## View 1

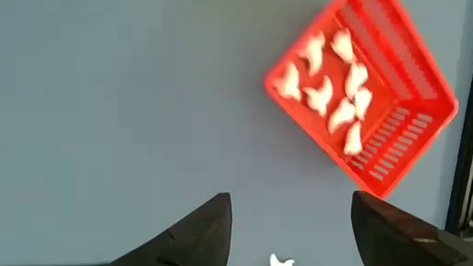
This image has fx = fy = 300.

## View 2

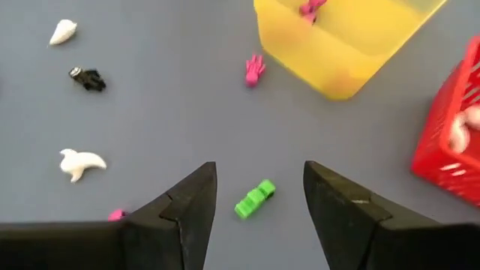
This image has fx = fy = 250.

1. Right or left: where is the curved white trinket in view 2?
left
